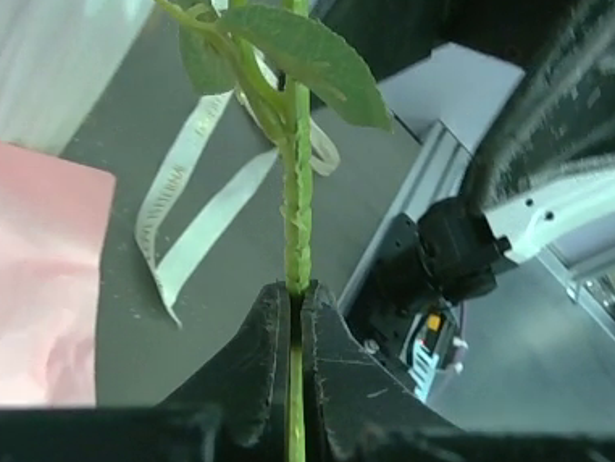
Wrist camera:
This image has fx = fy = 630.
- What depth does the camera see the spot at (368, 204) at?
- 70 centimeters
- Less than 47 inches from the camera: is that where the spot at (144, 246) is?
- yes
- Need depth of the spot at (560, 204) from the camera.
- 51 centimeters
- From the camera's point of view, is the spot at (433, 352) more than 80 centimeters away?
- no
